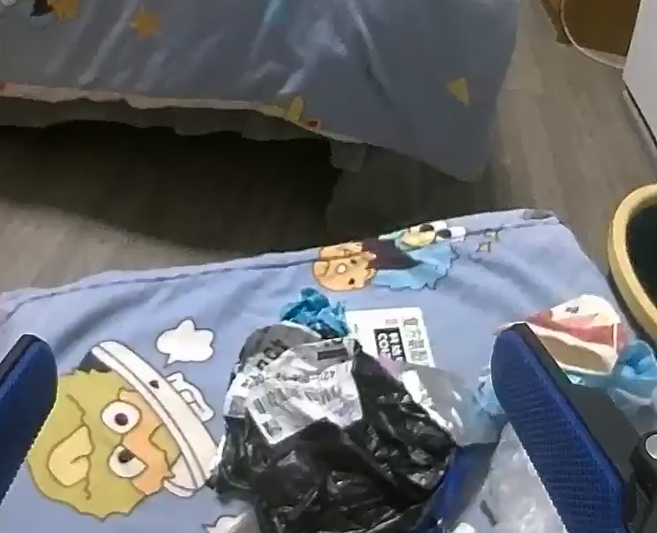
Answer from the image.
[INFO] depth difference (the spot at (420, 358) farther than the black bag located at (346, 472)): 12.7 cm
[INFO] depth difference (the spot at (19, 313) farther than the spot at (240, 440)): 12.5 cm
[INFO] depth difference (the spot at (518, 112) farther than the spot at (105, 55)): 44.6 cm
